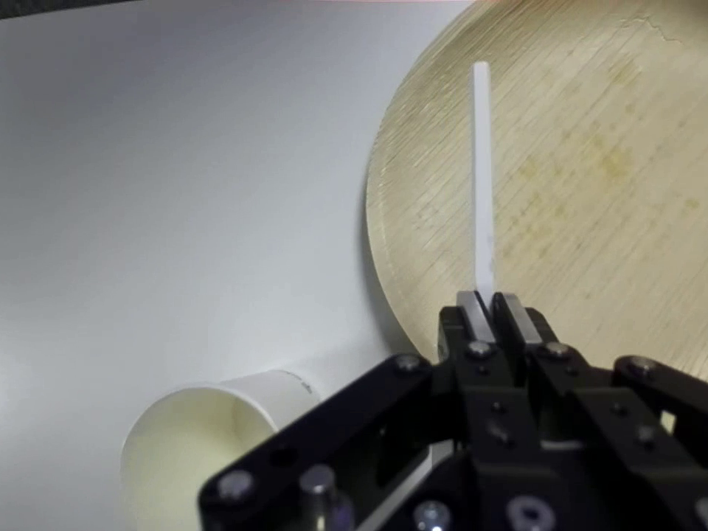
**Question:** Which one's nearer, the white spoon at pixel (482, 169) or the pale plate at pixel (625, 214)? Reply in plain English.
**Answer:** Pretty sure it's the white spoon.

**Question:** Depth of the upright cup at pixel (191, 446) from the viewer? Reply in plain English.
**Answer:** Somewhere near 0.265m.

**Question:** Judging by depth only, is the surface at (220, 314) nearer to the viewer than the surface at (243, 499)?
**Answer:** no

**Question:** From where this photo was taken, how far away is the surface at (289, 130)? Reply in plain English.
**Answer:** 0.301m or so.

**Question:** Give the depth of the surface at (650, 87) relative to the camera. Reply in plain English.
**Answer:** Roughly 0.255m from the viewpoint.

**Question:** What's the distance to the surface at (219, 292) from the camera position? Reply in plain English.
**Answer:** Somewhere near 0.309m.

**Question:** distance from camera to the surface at (181, 91)? Reply in plain English.
**Answer:** Estimated at 0.315m.

